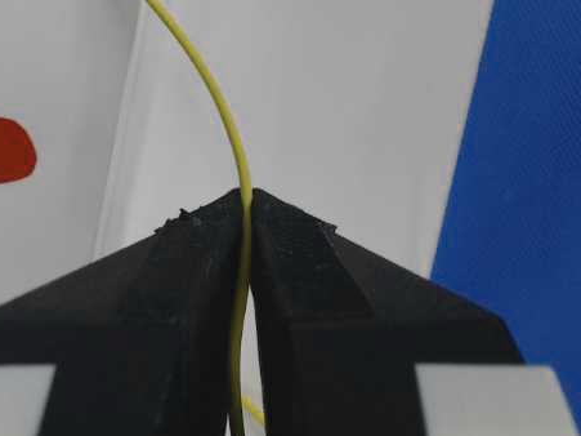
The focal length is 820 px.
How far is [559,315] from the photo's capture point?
0.787 ft

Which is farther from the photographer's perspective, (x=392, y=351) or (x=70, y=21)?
(x=70, y=21)

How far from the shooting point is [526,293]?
0.780ft

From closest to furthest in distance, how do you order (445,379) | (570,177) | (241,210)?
(445,379)
(241,210)
(570,177)

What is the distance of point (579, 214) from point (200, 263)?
16.2cm

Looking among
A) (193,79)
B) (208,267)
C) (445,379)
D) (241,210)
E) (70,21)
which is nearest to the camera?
(445,379)

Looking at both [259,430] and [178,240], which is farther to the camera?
[259,430]

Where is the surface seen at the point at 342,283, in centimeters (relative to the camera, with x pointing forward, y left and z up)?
(9.7, -0.6, -0.8)

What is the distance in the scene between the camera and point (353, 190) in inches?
8.68

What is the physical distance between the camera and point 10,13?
0.183m

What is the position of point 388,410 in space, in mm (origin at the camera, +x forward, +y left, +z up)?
(69, -8, -16)

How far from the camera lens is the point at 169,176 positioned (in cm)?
21.4

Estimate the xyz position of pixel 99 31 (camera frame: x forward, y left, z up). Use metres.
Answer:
(0.186, 0.044, 0.043)

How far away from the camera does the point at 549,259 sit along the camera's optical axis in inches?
9.32

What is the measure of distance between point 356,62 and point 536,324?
92 mm

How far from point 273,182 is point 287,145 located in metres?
0.011

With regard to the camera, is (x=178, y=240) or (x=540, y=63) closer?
(x=178, y=240)

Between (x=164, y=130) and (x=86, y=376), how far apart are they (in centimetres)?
14.7

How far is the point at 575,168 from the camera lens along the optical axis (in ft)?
0.764

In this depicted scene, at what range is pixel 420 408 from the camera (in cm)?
6.9

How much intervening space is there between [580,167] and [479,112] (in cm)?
3.3

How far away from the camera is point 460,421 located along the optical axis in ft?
0.223
